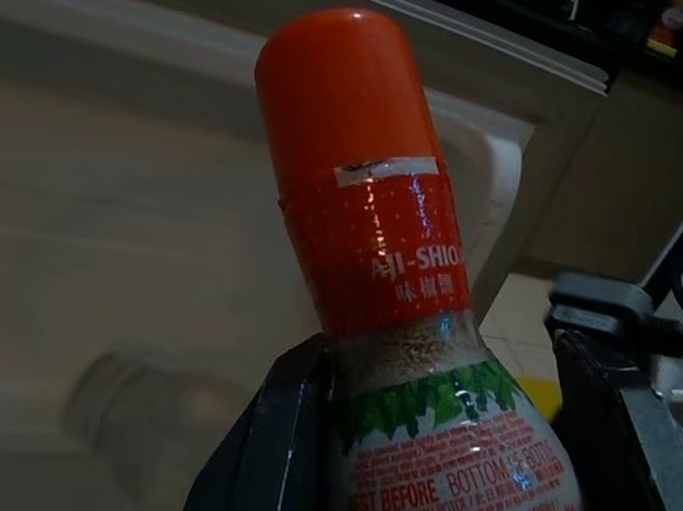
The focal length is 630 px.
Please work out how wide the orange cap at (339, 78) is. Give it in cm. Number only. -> 2.4
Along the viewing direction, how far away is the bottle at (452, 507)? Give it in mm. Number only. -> 74
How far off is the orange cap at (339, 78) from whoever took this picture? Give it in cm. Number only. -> 8.9
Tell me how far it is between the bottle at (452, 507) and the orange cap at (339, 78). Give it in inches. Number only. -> 2.4
